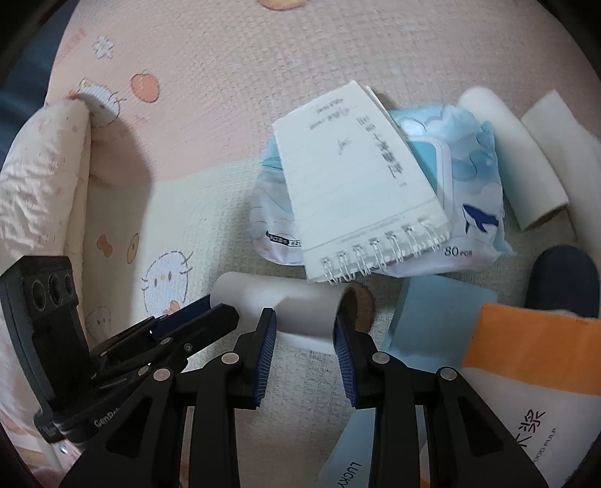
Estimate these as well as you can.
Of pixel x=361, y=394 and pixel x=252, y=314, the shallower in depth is pixel x=361, y=394.
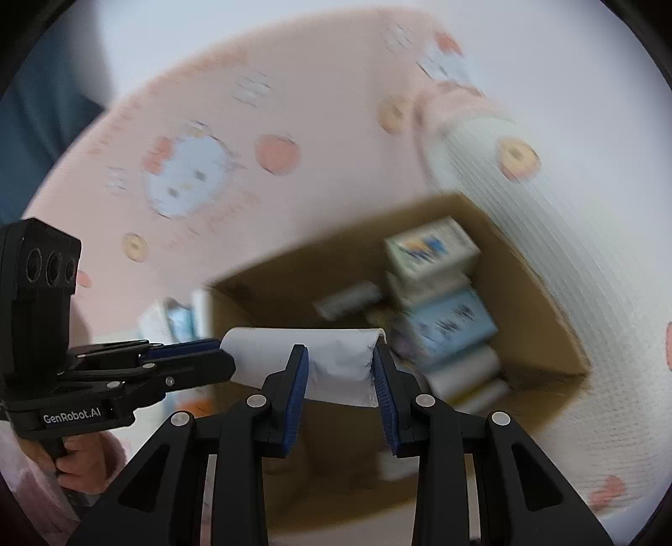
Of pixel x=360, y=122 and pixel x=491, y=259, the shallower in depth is pixel x=491, y=259.
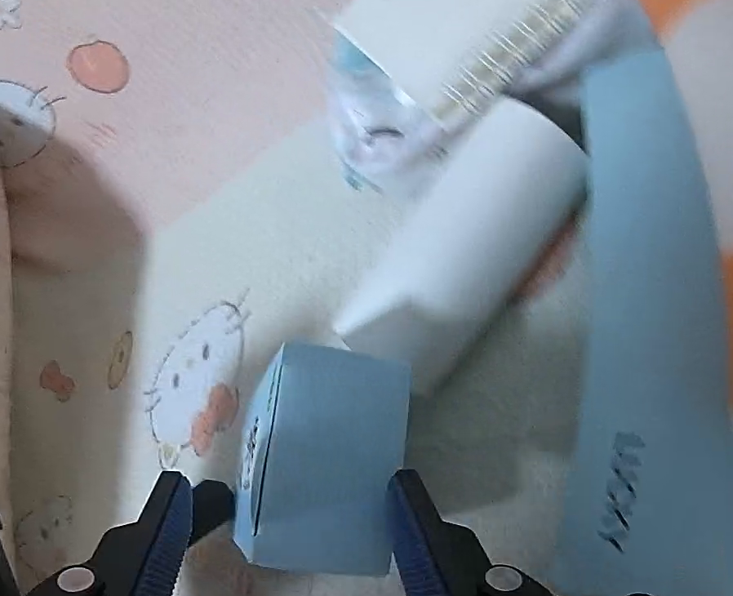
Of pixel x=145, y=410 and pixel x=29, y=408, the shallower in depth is pixel x=145, y=410.
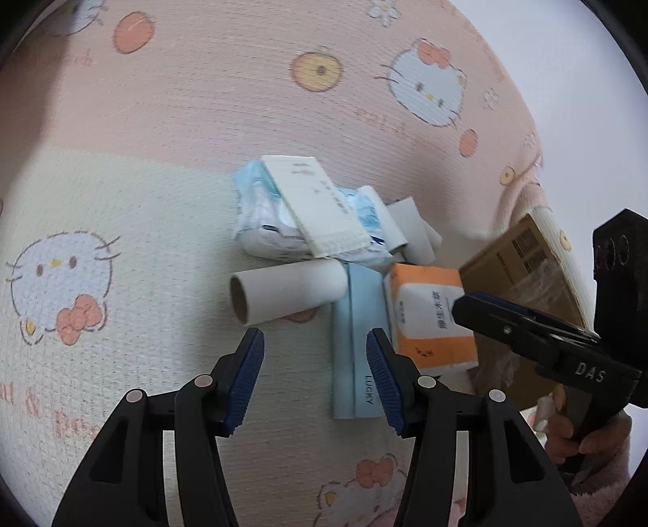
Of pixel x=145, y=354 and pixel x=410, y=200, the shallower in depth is pixel x=145, y=354.
